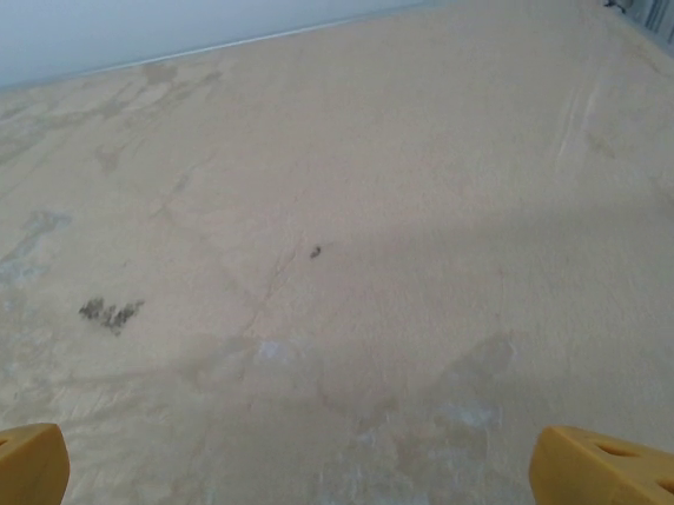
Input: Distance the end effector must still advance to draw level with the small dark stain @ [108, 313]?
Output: 0.115 metres
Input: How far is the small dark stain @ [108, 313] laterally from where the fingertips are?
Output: left by 0.088 metres
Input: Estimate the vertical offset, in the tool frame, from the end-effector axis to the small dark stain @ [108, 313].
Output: down by 0.038 metres
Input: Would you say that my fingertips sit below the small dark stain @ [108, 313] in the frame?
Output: yes
